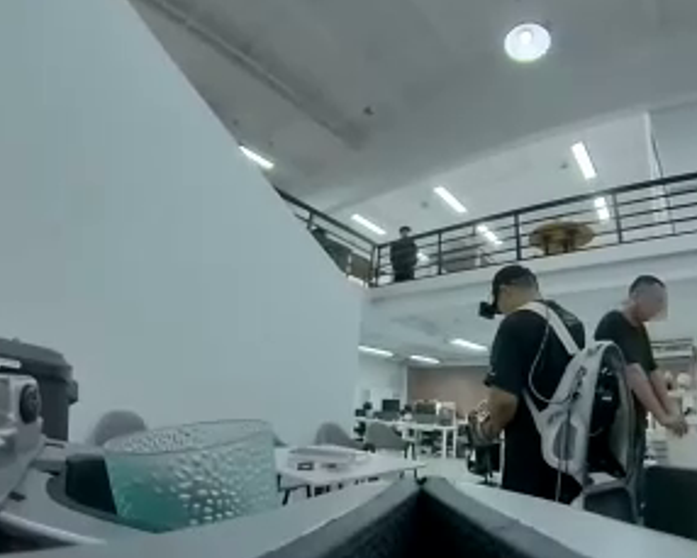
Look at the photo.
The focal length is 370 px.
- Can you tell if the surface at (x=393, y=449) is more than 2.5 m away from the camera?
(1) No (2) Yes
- 2
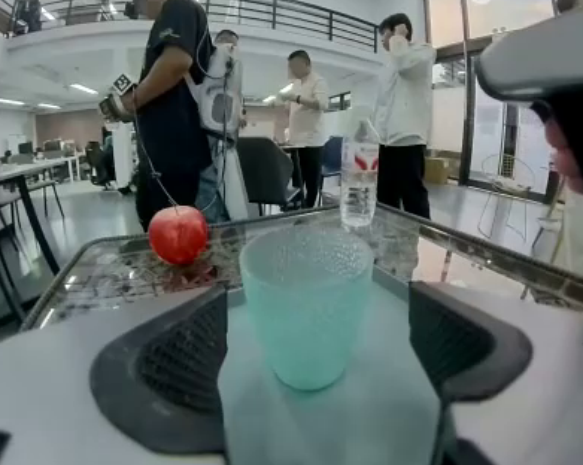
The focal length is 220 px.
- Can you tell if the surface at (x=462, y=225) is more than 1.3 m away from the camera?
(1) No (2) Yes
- 2
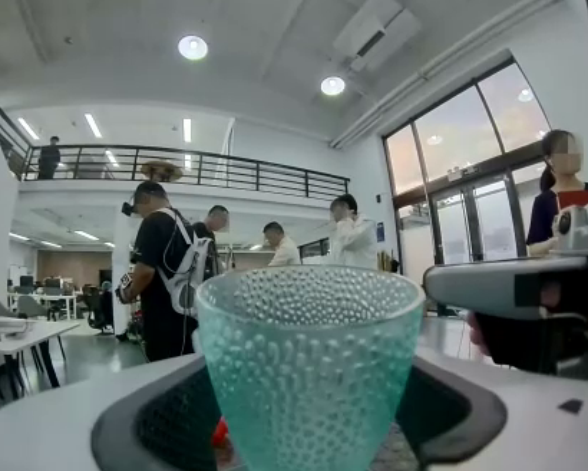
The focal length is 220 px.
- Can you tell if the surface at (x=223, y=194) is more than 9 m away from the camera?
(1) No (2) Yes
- 1
